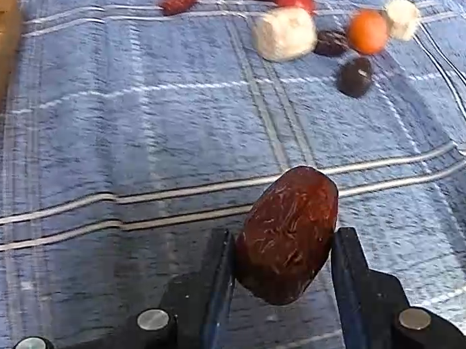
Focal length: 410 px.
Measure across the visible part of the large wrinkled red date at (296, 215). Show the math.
Actual span ≈ 4.3 cm
Edge pixels: (257, 296), (319, 171)
Span in the image = √((319 - 257)² + (296 - 171)²) = 140 px
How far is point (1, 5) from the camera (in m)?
0.223
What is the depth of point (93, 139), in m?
0.208
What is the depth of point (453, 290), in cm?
19.7
